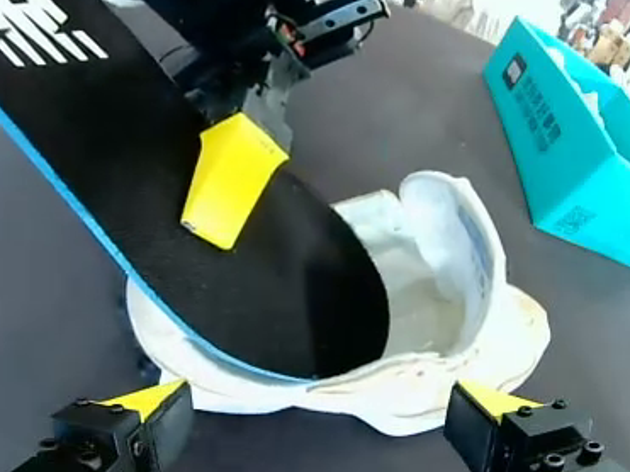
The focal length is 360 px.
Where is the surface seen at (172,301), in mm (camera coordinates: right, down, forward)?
(-42, 19, 99)

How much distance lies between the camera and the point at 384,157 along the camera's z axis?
1.183ft

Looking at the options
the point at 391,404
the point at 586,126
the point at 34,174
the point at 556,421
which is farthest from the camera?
the point at 586,126

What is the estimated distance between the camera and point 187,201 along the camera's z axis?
0.109 m

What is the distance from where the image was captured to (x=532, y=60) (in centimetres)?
40.5

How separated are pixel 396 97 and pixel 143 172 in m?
0.401

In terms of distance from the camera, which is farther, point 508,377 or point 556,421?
point 508,377

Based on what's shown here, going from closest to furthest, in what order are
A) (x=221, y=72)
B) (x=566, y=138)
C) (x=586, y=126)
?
(x=221, y=72), (x=586, y=126), (x=566, y=138)

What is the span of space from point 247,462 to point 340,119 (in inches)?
13.26

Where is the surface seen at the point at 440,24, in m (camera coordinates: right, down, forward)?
(0.277, -0.480, 0.668)

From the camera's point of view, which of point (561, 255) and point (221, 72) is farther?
point (561, 255)

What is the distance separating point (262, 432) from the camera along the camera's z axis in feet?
0.661

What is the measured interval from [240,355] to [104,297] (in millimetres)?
168

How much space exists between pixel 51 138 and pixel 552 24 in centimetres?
130.2

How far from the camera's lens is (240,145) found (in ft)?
0.366

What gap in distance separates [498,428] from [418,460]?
0.178m

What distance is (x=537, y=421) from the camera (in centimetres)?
6.3

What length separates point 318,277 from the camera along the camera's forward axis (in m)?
0.155

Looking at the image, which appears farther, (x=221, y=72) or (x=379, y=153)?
(x=379, y=153)

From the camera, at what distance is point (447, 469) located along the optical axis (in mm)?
207

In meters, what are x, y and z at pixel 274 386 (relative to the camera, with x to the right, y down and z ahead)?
(-0.017, 0.061, 0.136)

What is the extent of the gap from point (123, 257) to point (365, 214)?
113 mm

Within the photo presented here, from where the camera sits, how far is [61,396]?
17.8cm
